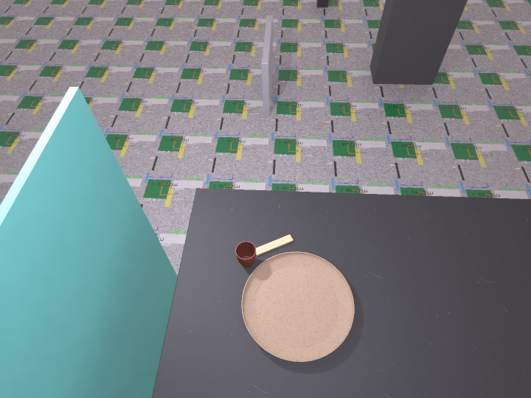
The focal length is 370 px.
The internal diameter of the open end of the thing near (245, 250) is 2 inches.
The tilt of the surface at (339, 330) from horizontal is 22°.
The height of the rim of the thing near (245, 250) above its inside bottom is 2 inches.
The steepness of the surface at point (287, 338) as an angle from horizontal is 0°.
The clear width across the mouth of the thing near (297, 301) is 10 inches.
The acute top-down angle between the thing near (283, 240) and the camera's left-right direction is 24°.
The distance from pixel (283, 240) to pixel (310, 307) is 7 inches.
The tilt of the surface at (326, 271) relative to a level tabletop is 23°.
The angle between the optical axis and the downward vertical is 36°.
